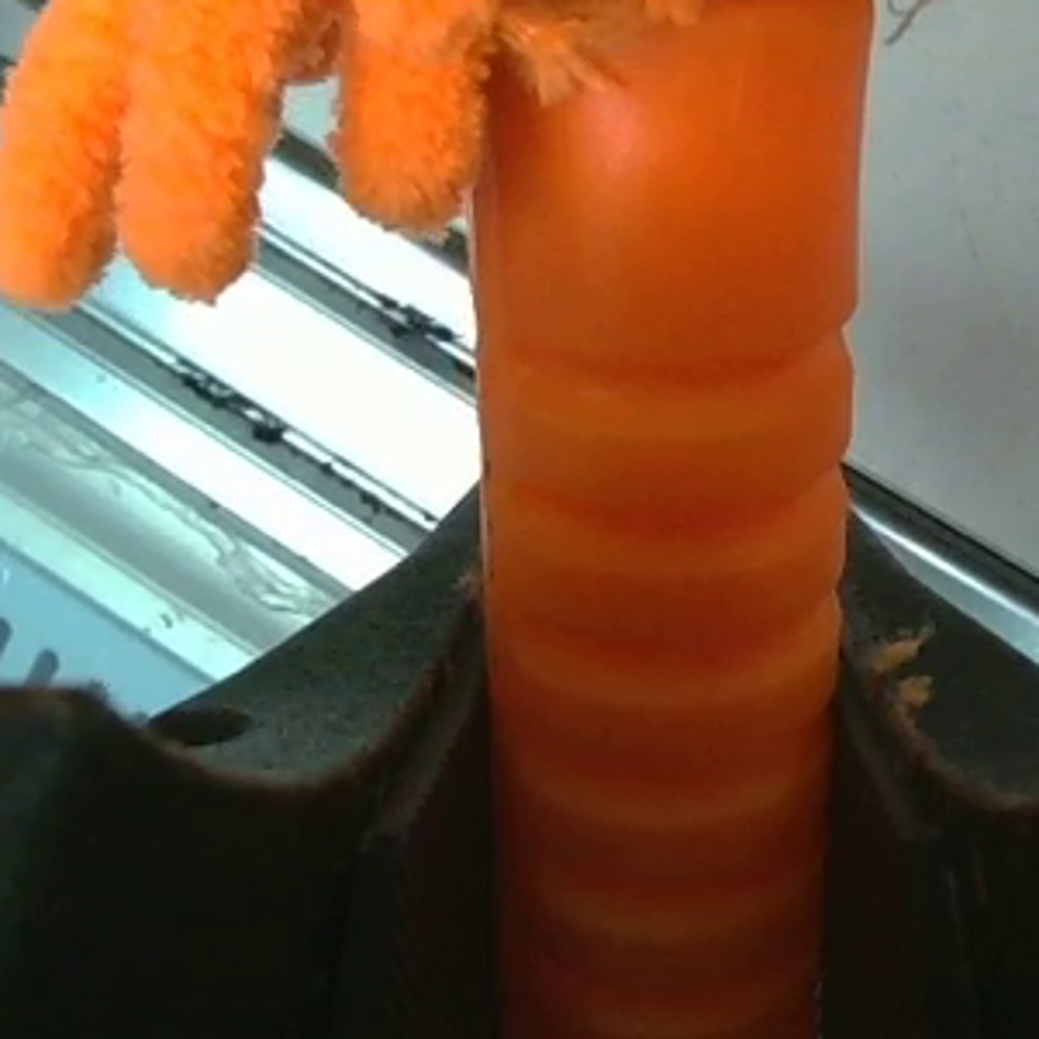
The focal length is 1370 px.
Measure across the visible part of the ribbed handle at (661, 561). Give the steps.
Physical size ≈ 2.3 cm
Opposite edges: (489, 553), (841, 570)
Size in the image = √((841 - 489)² + (570 - 553)²) = 352 px
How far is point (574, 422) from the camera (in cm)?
8.1
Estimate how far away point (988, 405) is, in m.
0.218
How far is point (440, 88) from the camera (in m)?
0.070
